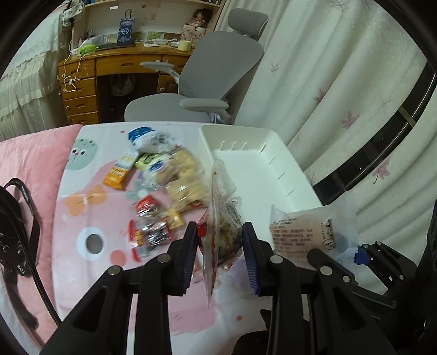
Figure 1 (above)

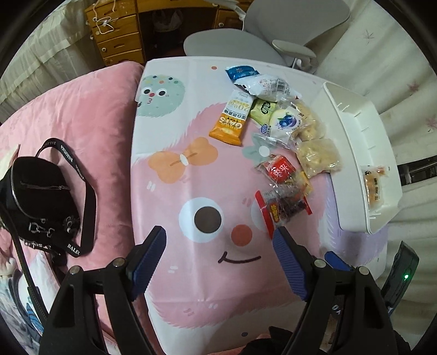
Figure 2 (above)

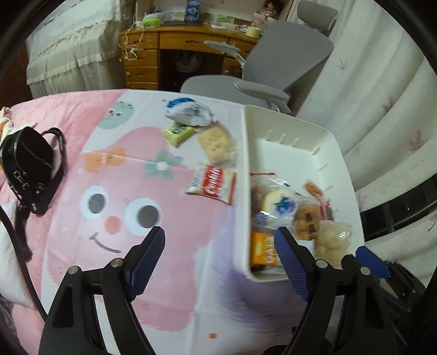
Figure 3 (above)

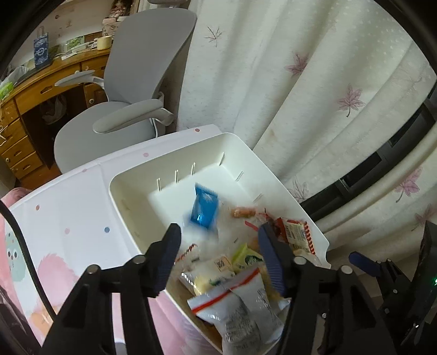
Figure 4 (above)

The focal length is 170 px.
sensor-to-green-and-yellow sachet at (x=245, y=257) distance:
214 mm
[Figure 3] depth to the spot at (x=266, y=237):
220 mm
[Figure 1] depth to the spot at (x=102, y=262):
231 mm
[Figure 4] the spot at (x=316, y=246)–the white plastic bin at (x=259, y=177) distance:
175 mm
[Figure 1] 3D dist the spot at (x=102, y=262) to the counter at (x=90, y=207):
121 mm
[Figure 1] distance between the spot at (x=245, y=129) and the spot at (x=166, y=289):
445 mm
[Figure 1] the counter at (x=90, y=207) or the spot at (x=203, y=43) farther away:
the spot at (x=203, y=43)
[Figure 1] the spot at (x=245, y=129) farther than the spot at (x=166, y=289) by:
383 mm
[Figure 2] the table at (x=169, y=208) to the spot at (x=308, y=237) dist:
247 mm
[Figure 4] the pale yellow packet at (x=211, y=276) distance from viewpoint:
186 mm
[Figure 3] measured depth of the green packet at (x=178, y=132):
340 mm
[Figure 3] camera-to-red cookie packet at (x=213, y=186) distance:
297 mm
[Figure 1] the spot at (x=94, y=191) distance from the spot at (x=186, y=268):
342 mm
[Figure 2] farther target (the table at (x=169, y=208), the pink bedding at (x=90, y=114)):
the pink bedding
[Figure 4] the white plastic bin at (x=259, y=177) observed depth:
313 mm
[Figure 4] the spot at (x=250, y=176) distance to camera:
328 mm
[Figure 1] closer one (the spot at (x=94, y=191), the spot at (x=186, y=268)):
the spot at (x=186, y=268)
